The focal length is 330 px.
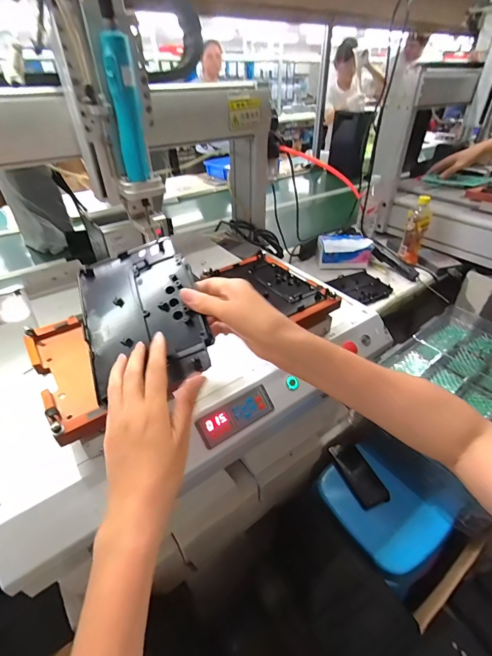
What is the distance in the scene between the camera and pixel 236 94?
0.64m

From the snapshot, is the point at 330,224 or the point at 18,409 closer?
the point at 18,409

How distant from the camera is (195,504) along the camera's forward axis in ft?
2.20

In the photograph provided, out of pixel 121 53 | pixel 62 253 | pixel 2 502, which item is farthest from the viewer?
pixel 62 253

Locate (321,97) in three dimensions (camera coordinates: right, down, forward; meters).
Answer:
(0.390, -1.198, 1.696)

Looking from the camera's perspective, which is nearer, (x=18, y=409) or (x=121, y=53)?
(x=121, y=53)

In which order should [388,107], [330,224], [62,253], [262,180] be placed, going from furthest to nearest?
[330,224] > [62,253] > [388,107] > [262,180]

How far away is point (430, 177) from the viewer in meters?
1.06

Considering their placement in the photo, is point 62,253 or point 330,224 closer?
point 62,253

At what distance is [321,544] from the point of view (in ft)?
2.27

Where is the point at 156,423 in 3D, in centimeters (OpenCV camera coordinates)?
(-7.9, 8.4, 28.6)

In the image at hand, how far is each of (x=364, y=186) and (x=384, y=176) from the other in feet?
0.22

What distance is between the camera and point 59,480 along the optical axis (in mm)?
376

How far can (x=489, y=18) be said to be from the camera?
2.894ft

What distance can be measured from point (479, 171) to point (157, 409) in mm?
1258

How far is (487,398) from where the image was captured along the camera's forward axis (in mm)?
769

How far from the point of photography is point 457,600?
70.5 centimetres

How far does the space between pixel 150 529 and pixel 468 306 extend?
44.18 inches

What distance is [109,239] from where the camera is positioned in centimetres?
57.9

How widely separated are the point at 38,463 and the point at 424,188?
1278mm

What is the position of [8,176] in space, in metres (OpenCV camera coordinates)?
(-0.766, -0.487, 1.051)

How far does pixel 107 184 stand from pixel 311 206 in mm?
1651

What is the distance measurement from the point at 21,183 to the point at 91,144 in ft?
2.61
